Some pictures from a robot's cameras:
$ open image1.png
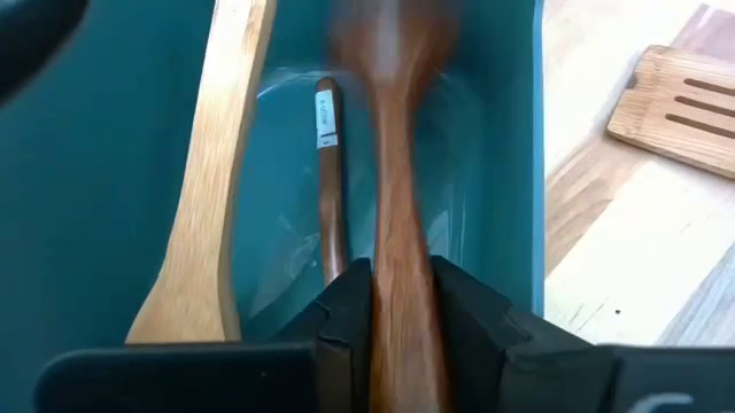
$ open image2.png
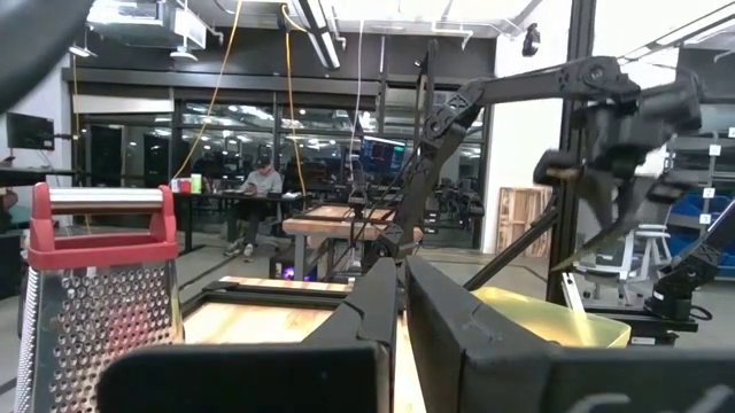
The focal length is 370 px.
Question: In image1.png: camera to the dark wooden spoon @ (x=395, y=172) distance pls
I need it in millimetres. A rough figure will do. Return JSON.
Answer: {"value_mm": 91}

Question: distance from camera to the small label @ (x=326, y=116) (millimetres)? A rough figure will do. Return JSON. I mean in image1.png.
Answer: {"value_mm": 201}

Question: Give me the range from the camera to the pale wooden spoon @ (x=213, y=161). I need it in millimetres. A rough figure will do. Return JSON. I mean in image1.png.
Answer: {"value_mm": 135}

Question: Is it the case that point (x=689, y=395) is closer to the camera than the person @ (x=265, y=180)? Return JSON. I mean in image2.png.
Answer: {"value": true}

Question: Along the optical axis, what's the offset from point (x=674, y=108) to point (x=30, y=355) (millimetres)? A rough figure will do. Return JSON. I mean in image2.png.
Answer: {"value_mm": -138}

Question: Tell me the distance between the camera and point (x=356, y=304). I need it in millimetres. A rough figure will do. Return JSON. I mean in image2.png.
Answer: {"value_mm": 74}

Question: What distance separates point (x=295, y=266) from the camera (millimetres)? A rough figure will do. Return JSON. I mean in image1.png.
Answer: {"value_mm": 185}

